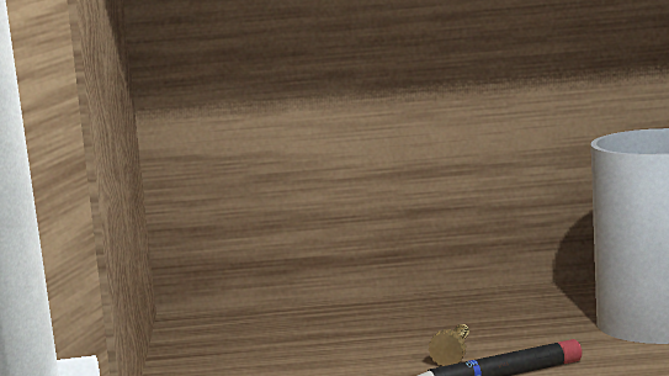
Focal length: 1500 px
The z-distance from the camera to the point at (527, 279) is 93.1 centimeters.
The z-distance from the camera to the marker seen at (492, 367) is 76.6 centimeters.
The z-distance from the camera to the point at (181, 180) is 90.8 centimeters.
The z-distance from the camera to the bolt seen at (449, 345) is 79.2 centimeters.
The z-distance from the camera to the mug seen at (663, 233) is 79.5 centimeters.
